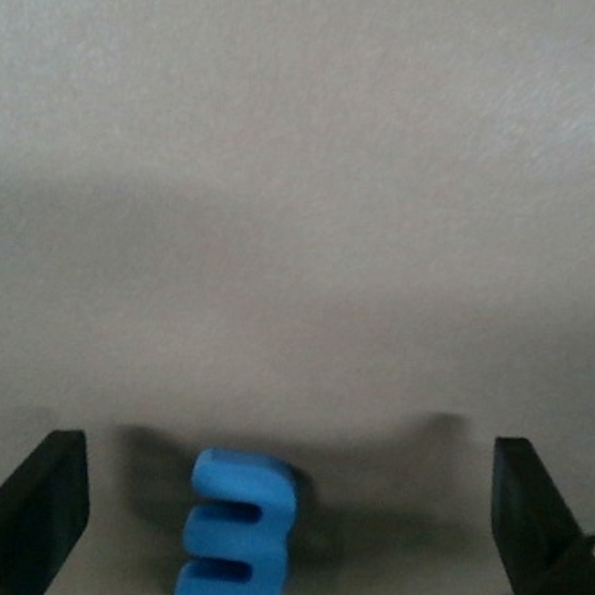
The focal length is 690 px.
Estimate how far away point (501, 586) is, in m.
0.164
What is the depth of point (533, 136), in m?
0.159
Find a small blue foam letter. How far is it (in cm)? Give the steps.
Pixel: (236, 535)
Edge pixels: (186, 529), (285, 543)
Span in pixels = √((285 - 186)² + (543 - 529)²) = 100 px
Actual span ≈ 2.2 cm
Depth = focal length · actual span / span in pixels = 690 · 2.2 / 100 = 15.2 cm
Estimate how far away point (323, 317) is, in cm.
15.9
